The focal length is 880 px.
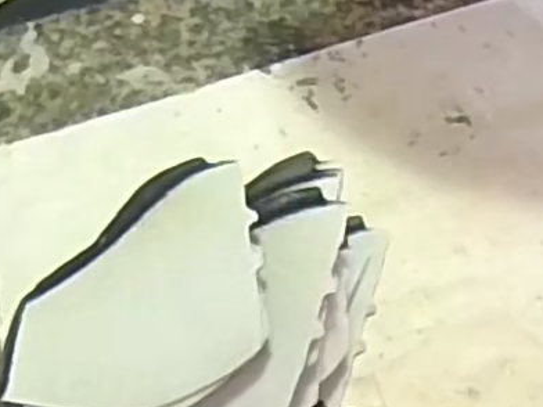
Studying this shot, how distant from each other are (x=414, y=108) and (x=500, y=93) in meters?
0.033

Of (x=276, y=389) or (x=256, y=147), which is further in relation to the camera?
(x=256, y=147)

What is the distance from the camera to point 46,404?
0.768 feet

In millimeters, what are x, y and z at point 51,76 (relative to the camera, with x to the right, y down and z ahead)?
(-82, -47, 327)

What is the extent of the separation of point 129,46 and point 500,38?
5.57 inches

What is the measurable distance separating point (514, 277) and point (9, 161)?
0.595ft

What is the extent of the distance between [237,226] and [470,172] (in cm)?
10.3

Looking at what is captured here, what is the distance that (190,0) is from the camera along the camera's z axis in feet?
1.114

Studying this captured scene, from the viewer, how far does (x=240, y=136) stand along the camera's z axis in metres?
0.318

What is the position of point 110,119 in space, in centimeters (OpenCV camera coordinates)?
(-5.9, -3.1, 32.1)

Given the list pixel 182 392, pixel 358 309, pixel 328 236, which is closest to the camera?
pixel 182 392

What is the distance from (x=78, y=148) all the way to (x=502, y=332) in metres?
0.161

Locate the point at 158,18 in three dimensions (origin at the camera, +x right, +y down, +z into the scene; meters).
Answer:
(-0.043, -0.071, 0.337)

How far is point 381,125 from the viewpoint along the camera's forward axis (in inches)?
12.64

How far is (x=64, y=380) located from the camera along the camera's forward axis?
0.236 meters

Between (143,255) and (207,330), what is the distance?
0.028 meters

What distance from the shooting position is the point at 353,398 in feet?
0.933

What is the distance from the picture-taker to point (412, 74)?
329 mm

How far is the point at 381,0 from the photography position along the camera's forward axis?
0.342 m

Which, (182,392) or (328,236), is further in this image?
(328,236)

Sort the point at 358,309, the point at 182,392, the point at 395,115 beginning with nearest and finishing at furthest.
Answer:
1. the point at 182,392
2. the point at 358,309
3. the point at 395,115

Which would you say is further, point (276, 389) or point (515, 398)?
point (515, 398)

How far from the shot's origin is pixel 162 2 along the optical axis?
0.339m
